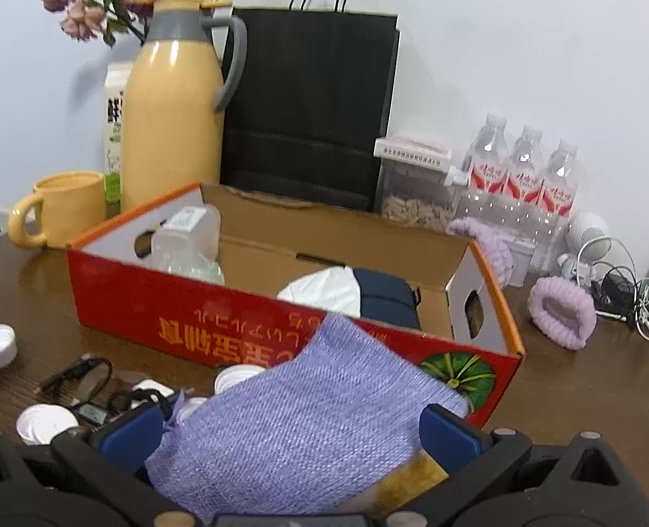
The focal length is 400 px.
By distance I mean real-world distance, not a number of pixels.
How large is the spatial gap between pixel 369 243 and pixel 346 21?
317 millimetres

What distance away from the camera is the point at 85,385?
22.4 cm

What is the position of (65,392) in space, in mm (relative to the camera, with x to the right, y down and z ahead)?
(-174, 83, 212)

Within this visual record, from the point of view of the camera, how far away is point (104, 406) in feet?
0.688

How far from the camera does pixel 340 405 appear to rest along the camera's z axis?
0.592ft

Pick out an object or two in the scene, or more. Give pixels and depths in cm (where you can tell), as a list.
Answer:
- purple woven pouch (302, 440): 15.9 cm
- clear bottle (191, 241)
- black cable (80, 368)
- red cardboard box (239, 320): 24.2 cm
- white bag (326, 291): 33.9 cm

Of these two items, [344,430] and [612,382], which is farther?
[612,382]

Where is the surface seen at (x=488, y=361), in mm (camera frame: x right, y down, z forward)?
(100, 57, 220)

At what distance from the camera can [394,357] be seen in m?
0.206

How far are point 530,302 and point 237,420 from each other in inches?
15.04

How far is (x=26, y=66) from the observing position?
0.722 m

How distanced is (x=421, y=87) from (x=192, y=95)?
0.360m

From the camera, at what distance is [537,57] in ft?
1.681

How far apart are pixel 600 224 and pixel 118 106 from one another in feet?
2.573

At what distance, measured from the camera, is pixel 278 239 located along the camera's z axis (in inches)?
18.47

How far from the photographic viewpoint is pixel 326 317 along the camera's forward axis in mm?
229

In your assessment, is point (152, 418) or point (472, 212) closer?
point (152, 418)

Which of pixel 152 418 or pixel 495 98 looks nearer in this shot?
pixel 152 418
